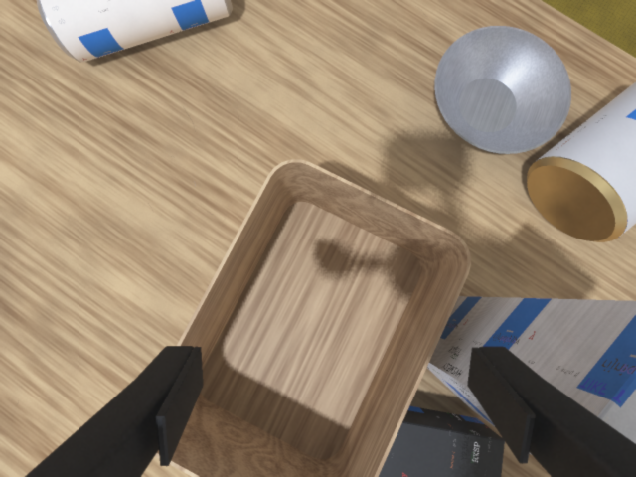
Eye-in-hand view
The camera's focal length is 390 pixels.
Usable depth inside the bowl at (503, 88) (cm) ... 2.6
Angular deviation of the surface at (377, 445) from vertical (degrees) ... 0
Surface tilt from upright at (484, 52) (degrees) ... 46
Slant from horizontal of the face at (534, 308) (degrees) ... 90
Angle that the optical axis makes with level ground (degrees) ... 82
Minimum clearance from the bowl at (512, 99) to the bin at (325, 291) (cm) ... 8.6
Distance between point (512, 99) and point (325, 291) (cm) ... 22.0
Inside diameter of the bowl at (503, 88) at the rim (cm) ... 10.0
